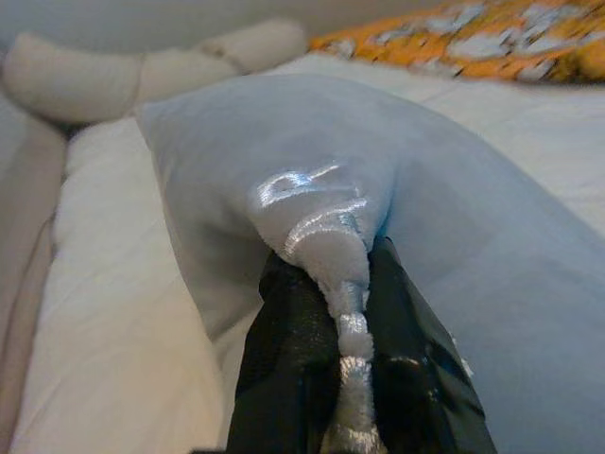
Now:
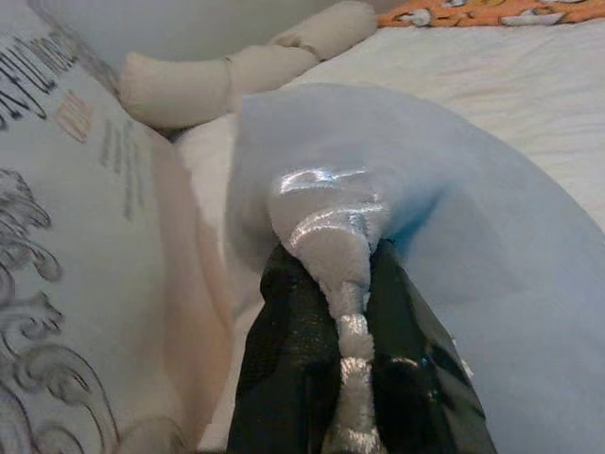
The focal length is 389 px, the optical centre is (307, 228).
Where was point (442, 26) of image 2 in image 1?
[364, 57]
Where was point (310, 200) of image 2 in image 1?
moved
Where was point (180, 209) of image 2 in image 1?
[19, 218]
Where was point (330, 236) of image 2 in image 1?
moved
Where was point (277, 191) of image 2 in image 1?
moved
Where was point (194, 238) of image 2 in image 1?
[20, 255]
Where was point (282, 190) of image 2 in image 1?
moved
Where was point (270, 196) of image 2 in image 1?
moved
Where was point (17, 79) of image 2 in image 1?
out of view
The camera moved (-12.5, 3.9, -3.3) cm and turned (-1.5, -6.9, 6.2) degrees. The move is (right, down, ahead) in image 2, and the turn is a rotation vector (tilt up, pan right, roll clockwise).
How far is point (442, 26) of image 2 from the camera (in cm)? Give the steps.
Same point in image 1: (364, 57)
Lens distortion: small
With the camera's turn undone = (364, 57) rotated by (1.5, 6.9, -6.2) degrees = (394, 33)
Disparity in x = 394 − 442 = -48 px
Pixels from centre = 394 − 307 = 87 px
Depth = (focal length × move right − pixels from centre × move ahead) / disparity = (389 × (-12.5) − 87 × (-3.3)) / (-48) = (-4862.5 − (-287.1)) / (-48) = -4575.4 / (-48) = 95.3 cm
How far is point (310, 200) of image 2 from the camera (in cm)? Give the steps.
Same point in image 1: it moved, so can't triangulate
Depth ≈ 7.2 cm
